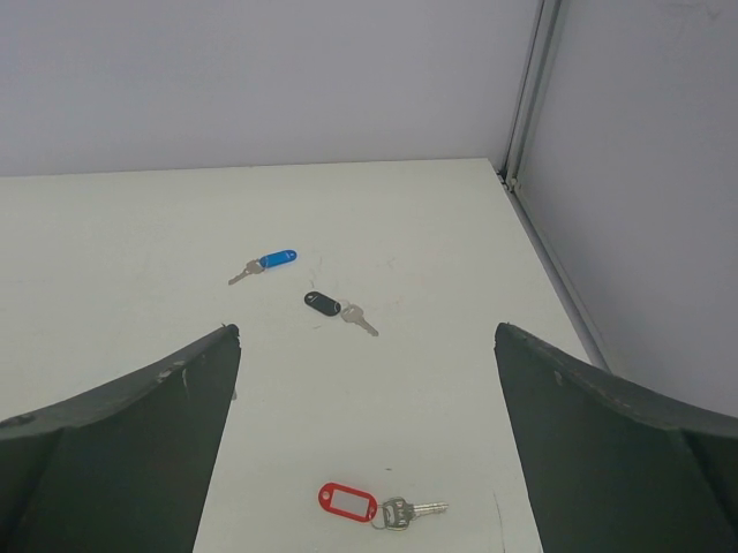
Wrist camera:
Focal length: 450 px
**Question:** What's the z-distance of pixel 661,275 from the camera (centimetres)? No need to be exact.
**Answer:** Somewhere near 43cm.

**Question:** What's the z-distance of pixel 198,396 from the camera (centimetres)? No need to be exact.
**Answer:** Somewhere near 11cm.

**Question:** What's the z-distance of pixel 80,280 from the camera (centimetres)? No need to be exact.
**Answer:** Somewhere near 55cm.

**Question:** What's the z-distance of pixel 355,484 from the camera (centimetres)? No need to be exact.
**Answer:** Somewhere near 37cm.

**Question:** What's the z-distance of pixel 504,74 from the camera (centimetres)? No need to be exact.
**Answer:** Somewhere near 66cm.

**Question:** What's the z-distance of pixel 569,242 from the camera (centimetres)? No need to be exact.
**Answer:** Somewhere near 60cm.

